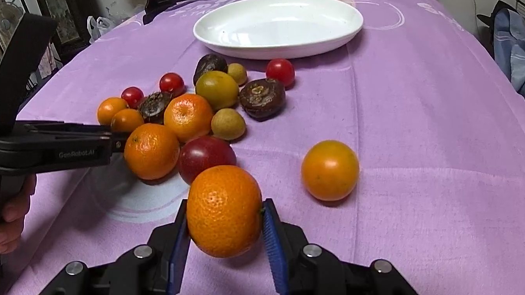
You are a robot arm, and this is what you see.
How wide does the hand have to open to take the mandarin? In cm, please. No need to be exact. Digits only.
3
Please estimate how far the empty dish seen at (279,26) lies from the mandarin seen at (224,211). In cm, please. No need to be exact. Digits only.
34
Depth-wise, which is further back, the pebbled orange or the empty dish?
empty dish
